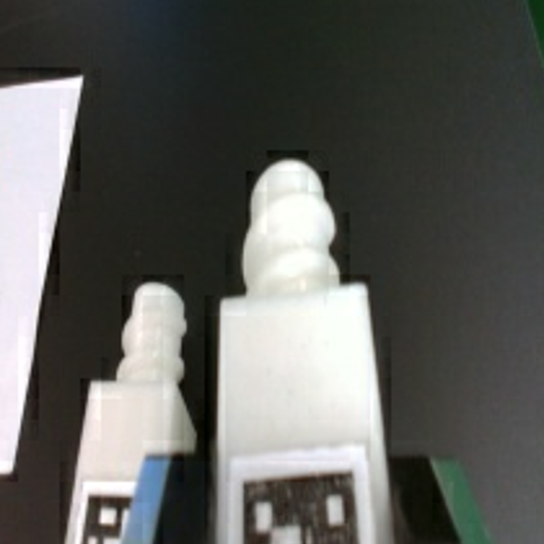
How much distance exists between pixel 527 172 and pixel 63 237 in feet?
0.723

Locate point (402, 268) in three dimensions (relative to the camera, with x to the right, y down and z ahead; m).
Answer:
(0.057, -0.001, 0.180)

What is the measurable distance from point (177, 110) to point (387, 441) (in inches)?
5.63

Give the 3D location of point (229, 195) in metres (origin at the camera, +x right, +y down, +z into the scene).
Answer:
(-0.021, -0.021, 0.200)

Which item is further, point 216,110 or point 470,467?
point 216,110

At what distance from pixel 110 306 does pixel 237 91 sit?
0.091 m

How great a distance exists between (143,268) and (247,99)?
7.4 centimetres

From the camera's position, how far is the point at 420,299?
6.88 inches

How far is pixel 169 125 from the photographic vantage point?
0.217 m

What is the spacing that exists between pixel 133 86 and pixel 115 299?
78 mm

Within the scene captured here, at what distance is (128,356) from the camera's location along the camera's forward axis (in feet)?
0.485

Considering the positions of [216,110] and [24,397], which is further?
[216,110]

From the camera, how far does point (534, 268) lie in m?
0.175

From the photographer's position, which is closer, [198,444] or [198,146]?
[198,444]

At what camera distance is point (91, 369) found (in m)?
0.177

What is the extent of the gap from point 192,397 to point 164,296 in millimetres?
30

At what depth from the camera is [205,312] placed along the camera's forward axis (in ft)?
0.594

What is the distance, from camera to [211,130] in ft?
0.701

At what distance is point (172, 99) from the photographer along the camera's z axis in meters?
0.223

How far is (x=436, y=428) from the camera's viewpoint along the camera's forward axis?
157 mm

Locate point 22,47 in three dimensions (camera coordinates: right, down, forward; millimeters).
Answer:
(-151, -76, 247)

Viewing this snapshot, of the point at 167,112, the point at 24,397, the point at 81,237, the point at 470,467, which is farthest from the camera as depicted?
the point at 167,112

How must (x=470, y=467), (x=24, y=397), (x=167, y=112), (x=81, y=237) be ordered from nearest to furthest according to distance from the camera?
(x=470, y=467)
(x=24, y=397)
(x=81, y=237)
(x=167, y=112)
